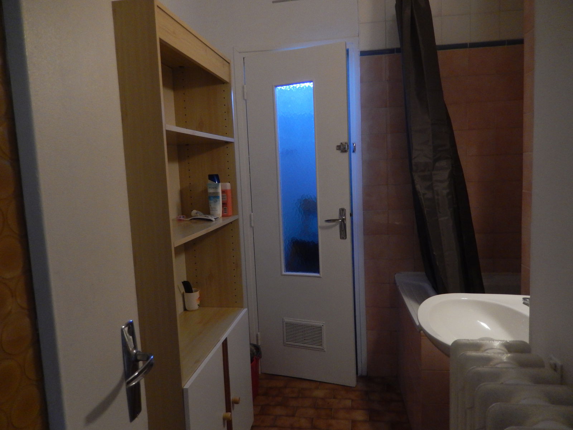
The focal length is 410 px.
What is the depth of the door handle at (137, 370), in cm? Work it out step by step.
Endpoints: (129, 320), (137, 416)
Physical size ≈ 17.5 cm
Size in pixels = √((137 - 129)² + (416 - 320)²) = 96 px
Distance = focal length × physical size / size in pixels = 410 × 17.5 / 96 = 74.7 cm
